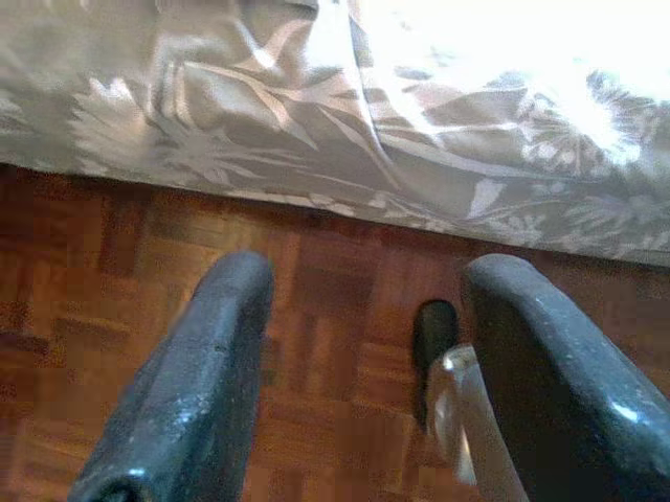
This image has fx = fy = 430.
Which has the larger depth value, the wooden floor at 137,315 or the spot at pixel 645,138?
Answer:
the wooden floor at 137,315
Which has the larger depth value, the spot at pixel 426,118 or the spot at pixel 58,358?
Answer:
the spot at pixel 58,358
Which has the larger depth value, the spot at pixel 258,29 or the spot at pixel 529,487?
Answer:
the spot at pixel 258,29
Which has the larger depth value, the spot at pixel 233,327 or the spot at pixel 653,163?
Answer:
the spot at pixel 653,163
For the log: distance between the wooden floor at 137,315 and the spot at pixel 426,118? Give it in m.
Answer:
0.598 meters
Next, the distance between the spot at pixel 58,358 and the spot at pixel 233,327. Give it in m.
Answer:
0.799 meters
